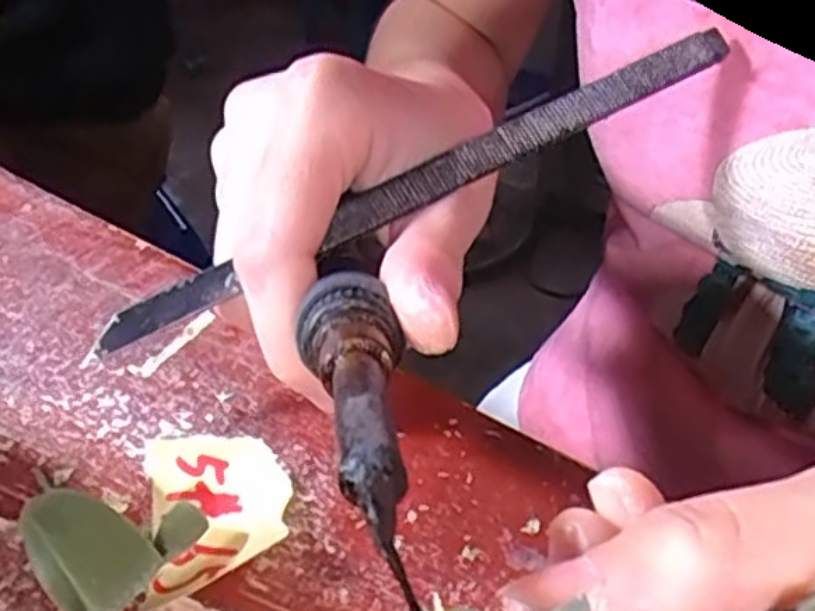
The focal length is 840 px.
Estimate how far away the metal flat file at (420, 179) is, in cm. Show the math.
Opposite edges: (95, 346), (724, 37)
Actual size ≈ 16.3 cm
Size in pixels = sqrt((724 - 95)^2 + (346 - 37)^2) = 701 px
Distance = focal length * actual size / size in pixels = 840 * 16.3 / 701 = 19.5 cm
